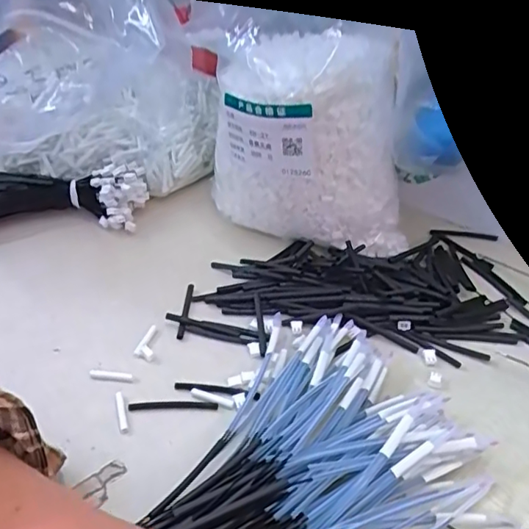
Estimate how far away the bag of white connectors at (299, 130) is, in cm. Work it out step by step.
Opposite edges: (328, 31), (328, 245)
True size ≈ 14.8 cm
Size in the image = 245 − 31 = 214 px
Focal length ≈ 550 px
Depth = focal length × true size / size in the image = 550 × 14.8 / 214 = 38.0 cm
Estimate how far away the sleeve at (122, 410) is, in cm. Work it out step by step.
Opposite edges: (119, 391), (124, 433)
True size ≈ 2.3 cm
Size in the image = √((124 − 119)² + (433 − 391)²) = 42 px
Depth = focal length × true size / size in the image = 550 × 2.3 / 42 = 30.1 cm
